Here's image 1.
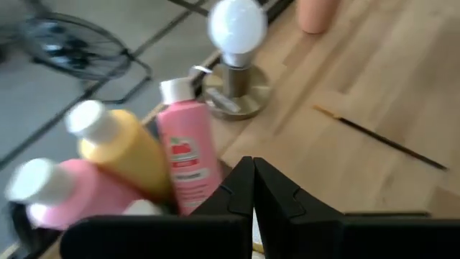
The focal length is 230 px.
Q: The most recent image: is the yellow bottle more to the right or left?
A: Left.
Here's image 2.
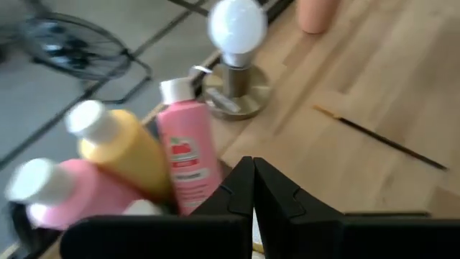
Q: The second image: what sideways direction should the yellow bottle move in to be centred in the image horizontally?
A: Right.
